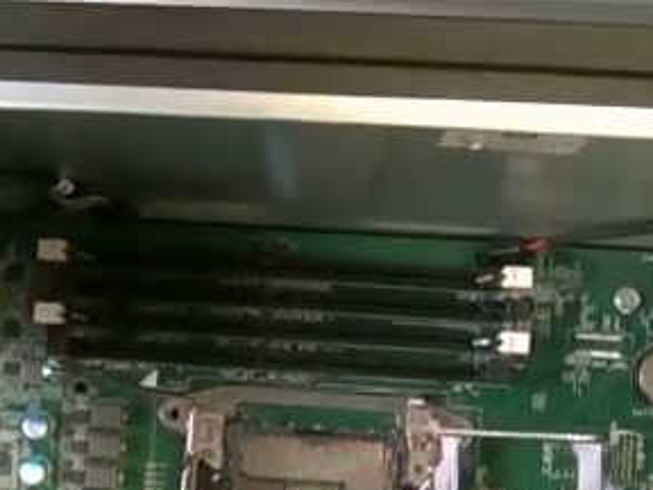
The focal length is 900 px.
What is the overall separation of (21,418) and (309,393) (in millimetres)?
98

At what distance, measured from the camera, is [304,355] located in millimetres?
299

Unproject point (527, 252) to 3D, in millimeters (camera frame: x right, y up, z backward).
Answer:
(64, -3, -298)

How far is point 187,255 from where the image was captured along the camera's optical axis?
0.994 ft

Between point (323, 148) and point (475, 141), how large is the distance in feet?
0.113

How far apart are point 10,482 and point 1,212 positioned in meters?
0.092

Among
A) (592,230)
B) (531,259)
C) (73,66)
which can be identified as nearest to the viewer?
(73,66)

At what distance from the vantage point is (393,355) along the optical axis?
300 mm

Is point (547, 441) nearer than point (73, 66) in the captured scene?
No

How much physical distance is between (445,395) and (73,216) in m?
0.139

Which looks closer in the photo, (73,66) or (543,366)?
(73,66)

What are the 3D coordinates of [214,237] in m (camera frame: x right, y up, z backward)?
(-0.038, 0.002, -0.305)

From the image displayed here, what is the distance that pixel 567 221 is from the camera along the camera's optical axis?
28.0 cm

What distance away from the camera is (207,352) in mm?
297

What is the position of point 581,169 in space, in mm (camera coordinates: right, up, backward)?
(59, 17, -222)

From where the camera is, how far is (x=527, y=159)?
21.8cm

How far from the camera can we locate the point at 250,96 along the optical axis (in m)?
0.155

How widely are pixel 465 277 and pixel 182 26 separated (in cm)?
17.0

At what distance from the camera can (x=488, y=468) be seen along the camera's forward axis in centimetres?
29.7

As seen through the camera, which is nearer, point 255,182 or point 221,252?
point 255,182

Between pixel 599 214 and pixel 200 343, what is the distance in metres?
0.130

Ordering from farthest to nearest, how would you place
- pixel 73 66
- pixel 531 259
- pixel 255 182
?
1. pixel 531 259
2. pixel 255 182
3. pixel 73 66

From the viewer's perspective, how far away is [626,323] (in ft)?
1.010
